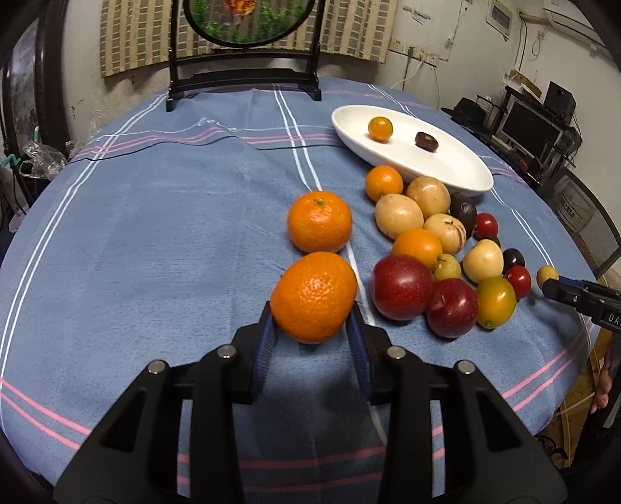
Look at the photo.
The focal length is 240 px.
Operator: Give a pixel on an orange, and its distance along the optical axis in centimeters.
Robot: (313, 296), 9.4 cm
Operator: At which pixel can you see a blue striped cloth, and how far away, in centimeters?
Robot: (155, 232), 16.5 cm
